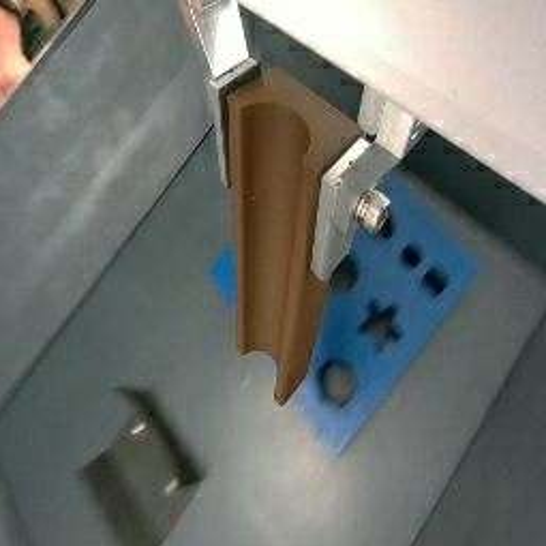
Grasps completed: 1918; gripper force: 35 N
Query: is the camera less than 40 in away from the blue board at x=395, y=322
Return JSON.
Result: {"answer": true}
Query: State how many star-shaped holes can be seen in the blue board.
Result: One star-shaped hole can be seen.
Query: Let me check the distance from the blue board at x=395, y=322 to the spot at x=144, y=476. Answer in inches. Return JSON.
Result: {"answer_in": 13.6}
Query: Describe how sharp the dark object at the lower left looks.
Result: It looks blurry, with soft, smeared edges.
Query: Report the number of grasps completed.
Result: 1918 grasps
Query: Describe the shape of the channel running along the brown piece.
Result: It is a smooth, rounded groove running lengthwise down the piece.
